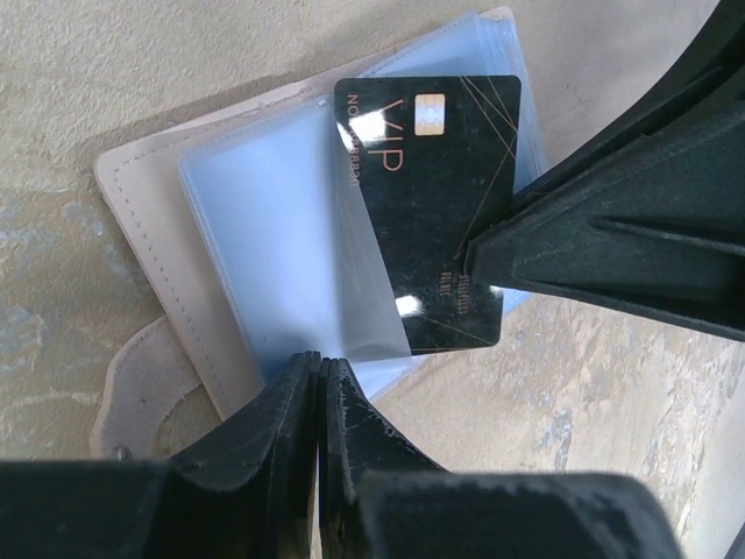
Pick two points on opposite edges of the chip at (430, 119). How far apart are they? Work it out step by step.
Physical size ≈ 1.1 cm
Edges: (430, 93), (430, 135)
Size in pixels = 135 - 93 = 42 px
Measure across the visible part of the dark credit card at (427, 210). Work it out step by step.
Physical size ≈ 8.6 cm
Edges: (427, 77), (427, 353)
Size in pixels = 353 - 77 = 276 px
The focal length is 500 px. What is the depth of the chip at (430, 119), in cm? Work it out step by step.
Distance = focal length · physical size / size in pixels = 500 · 1.1 / 42 = 13.1 cm
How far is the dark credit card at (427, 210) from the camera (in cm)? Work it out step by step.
Distance = focal length · physical size / size in pixels = 500 · 8.6 / 276 = 15.6 cm
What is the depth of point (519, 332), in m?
0.222
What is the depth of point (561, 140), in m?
0.226
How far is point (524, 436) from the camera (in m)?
0.234
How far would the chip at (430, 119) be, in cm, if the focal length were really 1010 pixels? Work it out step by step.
Distance = focal length · physical size / size in pixels = 1010 · 1.1 / 42 = 26.5 cm
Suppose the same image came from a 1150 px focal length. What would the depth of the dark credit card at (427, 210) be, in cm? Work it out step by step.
Distance = focal length · physical size / size in pixels = 1150 · 8.6 / 276 = 35.8 cm
